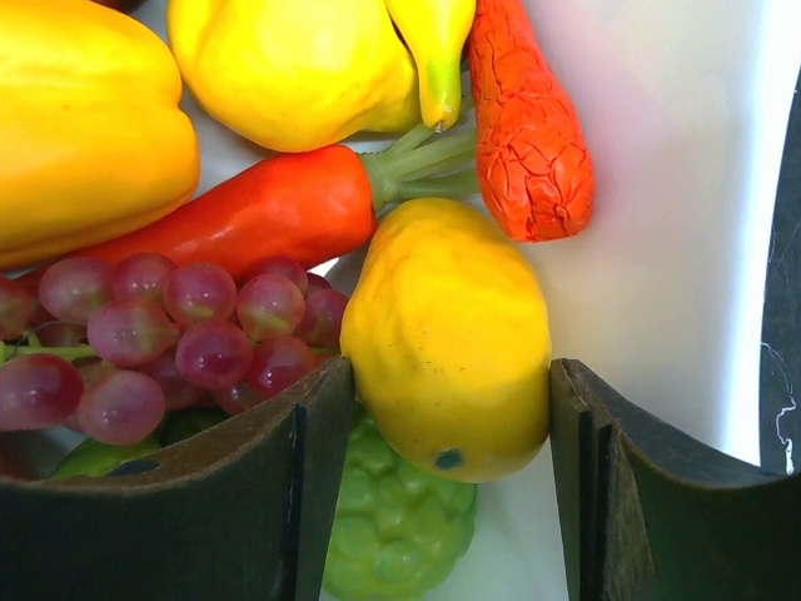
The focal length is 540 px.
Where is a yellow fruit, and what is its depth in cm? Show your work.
Pixel: (447, 341)
Edges: (342, 337), (550, 342)
Span in the image = √((550 − 342)² + (342 − 337)²) = 208 px
Physical span ≈ 5.7 cm
Distance = focal length × physical span / span in the image = 540 × 5.7 / 208 = 14.8 cm
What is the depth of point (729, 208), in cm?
11.9
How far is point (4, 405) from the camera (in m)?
0.124
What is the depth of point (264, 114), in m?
0.161
